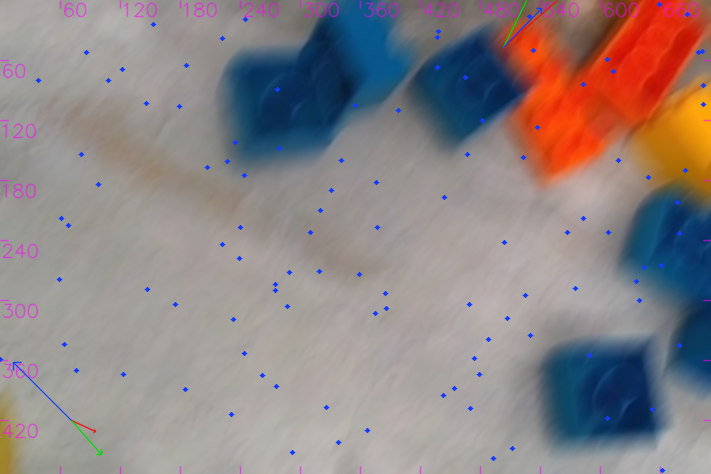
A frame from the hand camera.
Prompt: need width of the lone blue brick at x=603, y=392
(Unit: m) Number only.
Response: 0.037

